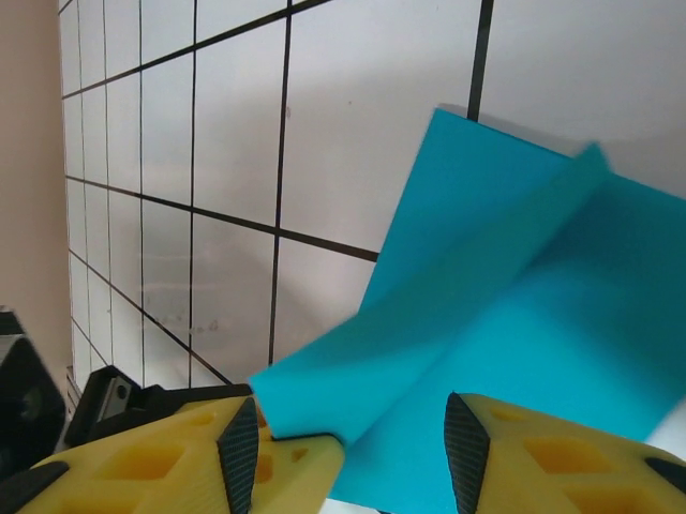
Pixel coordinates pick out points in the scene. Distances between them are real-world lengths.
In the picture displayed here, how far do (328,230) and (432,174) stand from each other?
2.27 inches

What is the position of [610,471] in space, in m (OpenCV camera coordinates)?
(0.039, 0.030, 0.060)

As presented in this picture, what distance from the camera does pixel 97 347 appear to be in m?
0.51

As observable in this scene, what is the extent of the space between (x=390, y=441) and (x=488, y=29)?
0.14 m

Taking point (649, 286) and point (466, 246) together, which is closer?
point (649, 286)

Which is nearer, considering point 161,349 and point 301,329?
point 301,329

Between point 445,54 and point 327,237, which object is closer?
point 445,54

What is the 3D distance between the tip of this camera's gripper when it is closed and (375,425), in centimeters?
7.7

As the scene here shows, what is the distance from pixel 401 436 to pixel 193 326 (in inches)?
7.28

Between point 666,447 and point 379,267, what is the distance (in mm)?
96

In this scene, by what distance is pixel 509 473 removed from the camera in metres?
0.06

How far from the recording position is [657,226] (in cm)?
9.6

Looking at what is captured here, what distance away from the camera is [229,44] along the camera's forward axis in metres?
0.23

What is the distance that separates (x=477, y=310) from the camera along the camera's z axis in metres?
0.12

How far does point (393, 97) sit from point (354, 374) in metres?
0.10

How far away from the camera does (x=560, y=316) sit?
4.44 inches

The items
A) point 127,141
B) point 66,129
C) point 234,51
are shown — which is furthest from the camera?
point 66,129

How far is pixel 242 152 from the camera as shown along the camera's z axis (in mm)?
226

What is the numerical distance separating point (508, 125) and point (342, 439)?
0.12 meters

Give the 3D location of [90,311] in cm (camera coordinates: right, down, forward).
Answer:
(-31.2, 6.1, 52.0)

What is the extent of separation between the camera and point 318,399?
0.14 metres

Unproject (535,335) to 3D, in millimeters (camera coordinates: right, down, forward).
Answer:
(54, 21, 118)

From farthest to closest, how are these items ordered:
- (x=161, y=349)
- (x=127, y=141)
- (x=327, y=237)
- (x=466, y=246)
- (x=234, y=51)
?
(x=127, y=141) > (x=161, y=349) > (x=234, y=51) > (x=327, y=237) > (x=466, y=246)

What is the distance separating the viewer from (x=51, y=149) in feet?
1.89

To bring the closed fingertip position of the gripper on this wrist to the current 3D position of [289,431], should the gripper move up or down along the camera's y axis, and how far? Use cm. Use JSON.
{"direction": "down", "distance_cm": 2.4}

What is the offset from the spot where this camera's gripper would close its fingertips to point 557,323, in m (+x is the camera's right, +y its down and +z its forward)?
(0.056, -0.018, 0.020)

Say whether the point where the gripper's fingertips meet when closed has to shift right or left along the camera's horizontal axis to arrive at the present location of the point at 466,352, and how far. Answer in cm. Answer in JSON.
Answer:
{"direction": "right", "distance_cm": 3.7}
